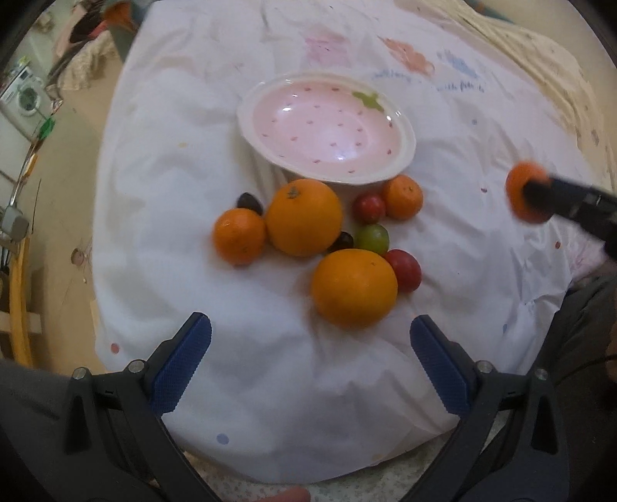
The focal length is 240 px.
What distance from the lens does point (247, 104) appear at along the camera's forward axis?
22.8 cm

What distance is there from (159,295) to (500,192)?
1.321 feet

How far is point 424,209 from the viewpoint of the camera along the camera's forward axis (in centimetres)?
22.6

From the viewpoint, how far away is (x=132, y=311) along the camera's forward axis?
0.157 metres

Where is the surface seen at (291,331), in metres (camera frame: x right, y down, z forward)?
(-0.014, 0.061, 0.169)

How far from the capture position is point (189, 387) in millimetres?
147

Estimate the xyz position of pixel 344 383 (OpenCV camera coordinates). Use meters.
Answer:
(0.026, 0.101, 0.156)

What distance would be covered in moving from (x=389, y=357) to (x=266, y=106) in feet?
0.953

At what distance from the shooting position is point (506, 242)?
19.6 cm

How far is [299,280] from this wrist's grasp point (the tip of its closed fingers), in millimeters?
62

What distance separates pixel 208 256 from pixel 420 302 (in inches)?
7.33

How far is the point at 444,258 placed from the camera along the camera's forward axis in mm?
202

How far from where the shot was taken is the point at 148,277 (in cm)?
16.1

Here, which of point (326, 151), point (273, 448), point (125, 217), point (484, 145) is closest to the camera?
point (273, 448)

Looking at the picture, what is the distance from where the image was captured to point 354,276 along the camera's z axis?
151mm

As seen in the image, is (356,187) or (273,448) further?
(356,187)

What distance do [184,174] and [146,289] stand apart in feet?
0.383

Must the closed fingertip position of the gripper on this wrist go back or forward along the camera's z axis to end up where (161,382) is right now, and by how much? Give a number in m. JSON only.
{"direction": "back", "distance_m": 0.072}

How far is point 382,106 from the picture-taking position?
0.860ft

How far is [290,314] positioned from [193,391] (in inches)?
4.10

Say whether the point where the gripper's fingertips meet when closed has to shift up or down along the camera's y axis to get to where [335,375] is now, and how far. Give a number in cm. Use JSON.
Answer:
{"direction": "down", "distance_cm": 6.0}

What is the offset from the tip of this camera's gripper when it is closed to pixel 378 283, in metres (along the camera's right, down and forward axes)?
(0.046, -0.011, 0.023)

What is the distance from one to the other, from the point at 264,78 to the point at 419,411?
0.421 meters

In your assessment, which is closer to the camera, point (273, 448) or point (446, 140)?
point (273, 448)

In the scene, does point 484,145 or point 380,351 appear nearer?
point 380,351

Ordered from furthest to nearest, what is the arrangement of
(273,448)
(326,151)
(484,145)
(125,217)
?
(484,145), (326,151), (125,217), (273,448)

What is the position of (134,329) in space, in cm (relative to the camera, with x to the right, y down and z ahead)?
(-15.1, 6.9, 15.3)
